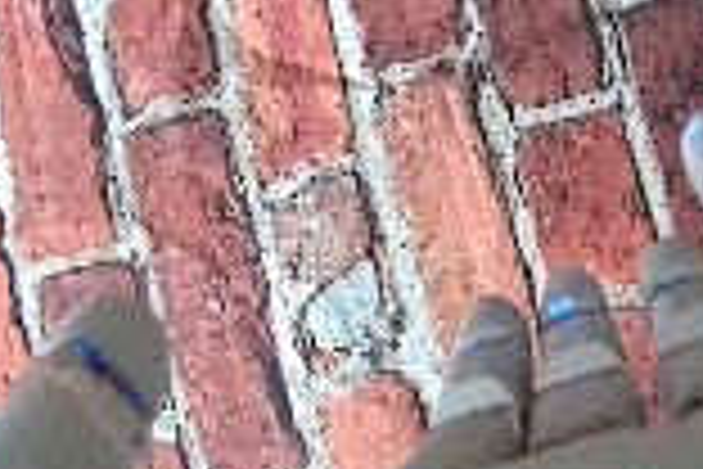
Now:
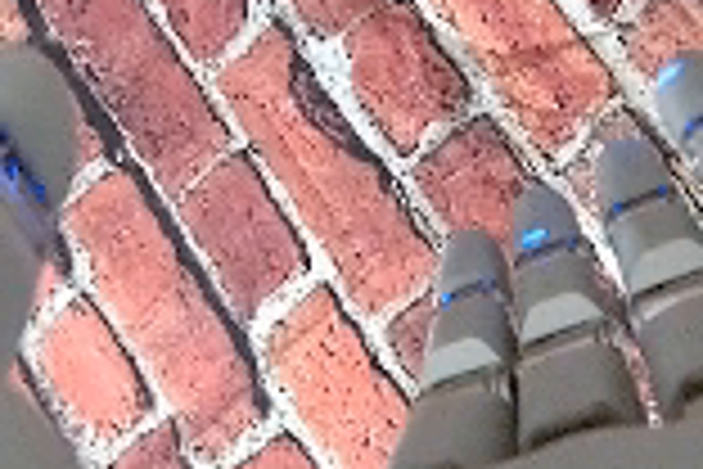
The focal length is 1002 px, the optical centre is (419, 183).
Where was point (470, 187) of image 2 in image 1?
[176, 178]
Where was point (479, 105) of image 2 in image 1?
[217, 100]
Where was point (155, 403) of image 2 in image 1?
out of view
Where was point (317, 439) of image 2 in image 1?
out of view
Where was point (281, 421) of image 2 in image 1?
out of view
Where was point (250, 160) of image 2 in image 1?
out of view
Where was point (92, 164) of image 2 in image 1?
out of view
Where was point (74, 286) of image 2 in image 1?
out of view
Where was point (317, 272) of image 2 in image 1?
out of view
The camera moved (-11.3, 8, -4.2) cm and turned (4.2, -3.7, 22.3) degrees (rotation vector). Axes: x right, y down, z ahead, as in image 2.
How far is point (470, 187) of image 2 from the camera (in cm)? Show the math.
In image 1: (176, 178)
Lens distortion: small
Without the rotation = (176, 178) rotated by (-4.2, 3.7, -22.3) degrees = (271, 329)
Disparity in x = 271 - 470 = -199 px
Pixels from centre = 271 - 419 = -148 px
Depth = (focal length × move right - pixels from centre × move ahead) / disparity = (1002 × (-11.3) - (-148) × (-4.2)) / (-199) = (-11322.6 - 621.6) / (-199) = -11944.2 / (-199) = 60.0 cm
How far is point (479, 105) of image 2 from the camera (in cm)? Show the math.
In image 1: (217, 100)
Lens distortion: small
Without the rotation = (217, 100) rotated by (-4.2, 3.7, -22.3) degrees = (280, 242)
Disparity in x = 280 - 479 = -199 px
Pixels from centre = 280 - 419 = -139 px
Depth = (focal length × move right - pixels from centre × move ahead) / disparity = (1002 × (-11.3) - (-139) × (-4.2)) / (-199) = (-11322.6 - 583.8) / (-199) = -11906.4 / (-199) = 59.8 cm
